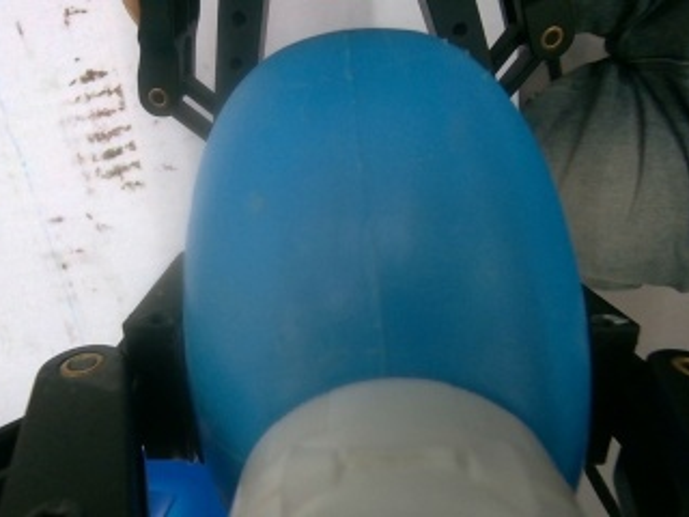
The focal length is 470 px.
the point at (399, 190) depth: 68 mm.
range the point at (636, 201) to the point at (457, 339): 377 mm.
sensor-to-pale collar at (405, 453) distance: 50 mm.
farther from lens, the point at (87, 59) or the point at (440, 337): The point at (87, 59).
